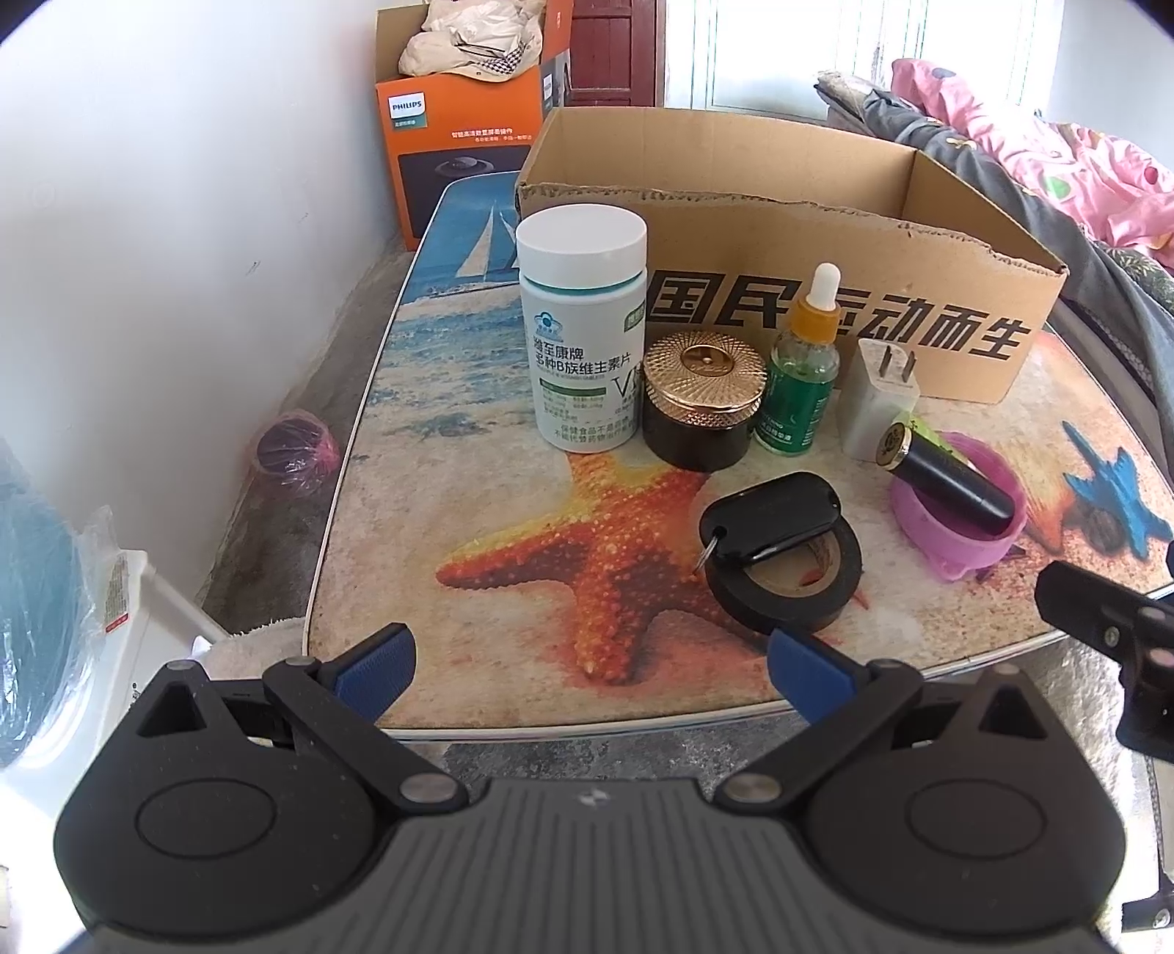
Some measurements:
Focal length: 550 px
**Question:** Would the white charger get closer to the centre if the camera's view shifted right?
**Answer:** yes

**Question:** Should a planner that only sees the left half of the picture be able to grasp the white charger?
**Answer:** no

